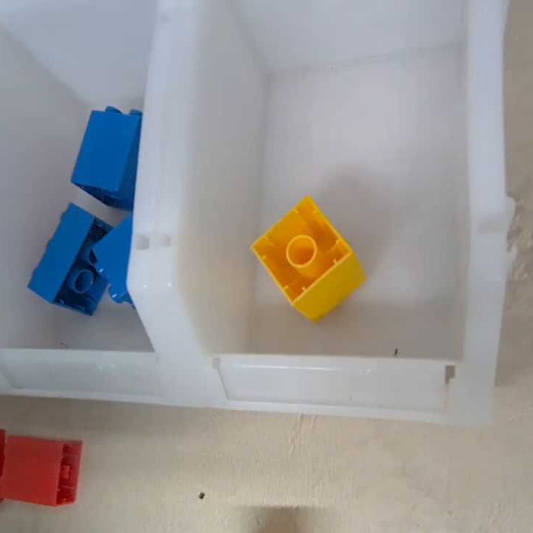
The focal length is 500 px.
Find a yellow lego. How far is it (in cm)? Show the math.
Location: (306, 255)
Edges: (278, 285), (340, 236)
Span in pixels = √((340 - 278)² + (285 - 236)²) = 79 px
Physical span ≈ 3.6 cm
Depth = focal length · physical span / span in pixels = 500 · 3.6 / 79 = 22.8 cm
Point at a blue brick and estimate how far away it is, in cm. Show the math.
Location: (66, 280)
Edges: (56, 304), (99, 219)
Span in pixels = √((99 - 56)² + (304 - 219)²) = 95 px
Physical span ≈ 4.8 cm
Depth = focal length · physical span / span in pixels = 500 · 4.8 / 95 = 25.3 cm
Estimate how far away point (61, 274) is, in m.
0.253
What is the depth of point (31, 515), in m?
0.280
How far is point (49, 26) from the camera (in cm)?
24.4
